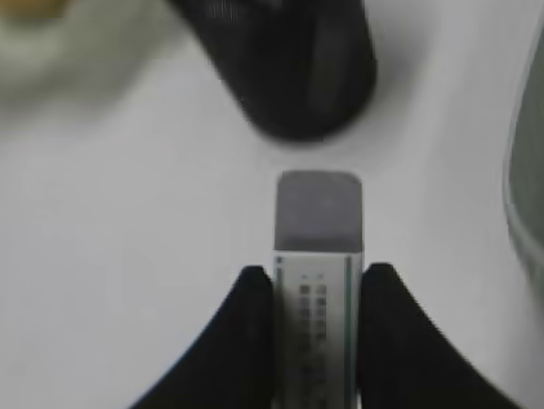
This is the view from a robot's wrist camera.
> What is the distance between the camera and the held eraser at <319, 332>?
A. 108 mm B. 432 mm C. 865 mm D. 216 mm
A
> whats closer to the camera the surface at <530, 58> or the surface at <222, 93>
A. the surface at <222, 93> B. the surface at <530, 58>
B
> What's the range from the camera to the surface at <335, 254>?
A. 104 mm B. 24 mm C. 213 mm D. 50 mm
A
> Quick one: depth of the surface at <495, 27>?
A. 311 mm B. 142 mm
A
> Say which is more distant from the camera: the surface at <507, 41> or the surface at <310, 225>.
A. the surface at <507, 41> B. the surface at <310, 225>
A
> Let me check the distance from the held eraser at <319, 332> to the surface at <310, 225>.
18 mm
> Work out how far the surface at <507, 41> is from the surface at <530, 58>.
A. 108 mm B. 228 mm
A
